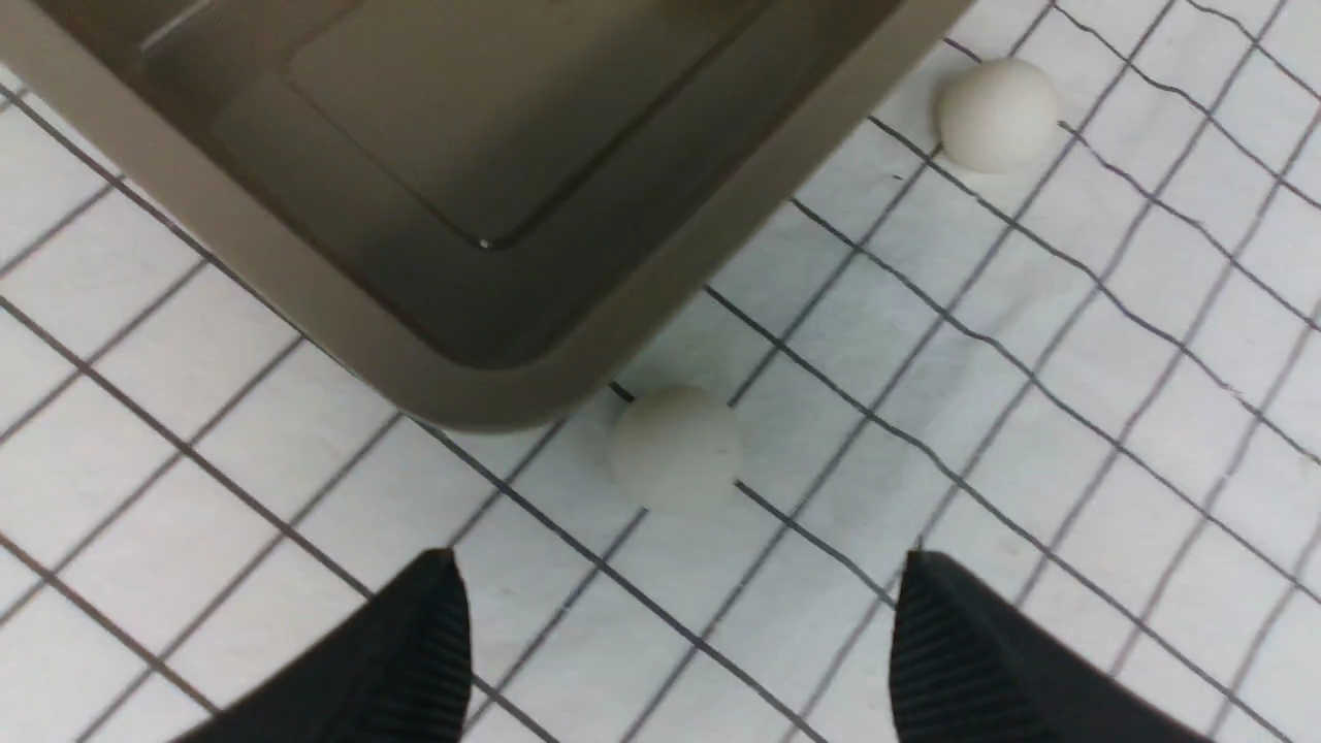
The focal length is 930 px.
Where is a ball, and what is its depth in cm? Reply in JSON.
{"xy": [997, 109], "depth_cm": 32.2}
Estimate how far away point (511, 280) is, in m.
0.297
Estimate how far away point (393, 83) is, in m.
0.313
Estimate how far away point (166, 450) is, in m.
0.262
